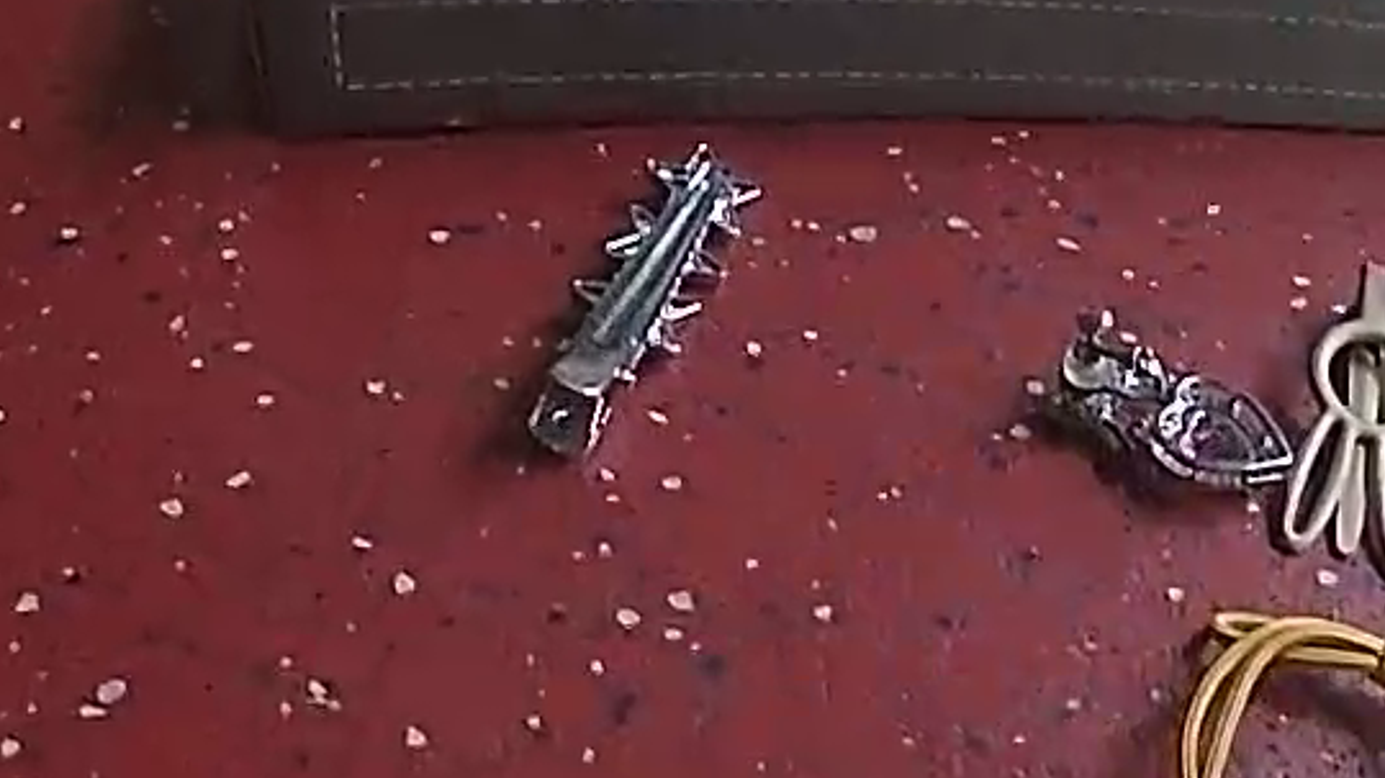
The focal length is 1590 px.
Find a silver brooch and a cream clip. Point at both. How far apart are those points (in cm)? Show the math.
Silver brooch: pixel (1155, 399), depth ~ 20.9 cm
Cream clip: pixel (1360, 450), depth ~ 21.1 cm
Difference in the image plane ~ 3.1 cm
Depth difference = 21.1 - 20.9 = 0.2 cm
Distance = sqrt(difference in the image plane**2 + depth difference**2) = sqrt(3.1**2 + 0.2**2) = 3.1 cm
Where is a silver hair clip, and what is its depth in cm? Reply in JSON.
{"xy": [633, 304], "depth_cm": 20.9}
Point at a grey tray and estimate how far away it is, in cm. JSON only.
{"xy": [988, 60], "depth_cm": 24.7}
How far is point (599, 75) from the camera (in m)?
0.240
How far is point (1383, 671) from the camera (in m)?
0.182
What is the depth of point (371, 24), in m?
0.226
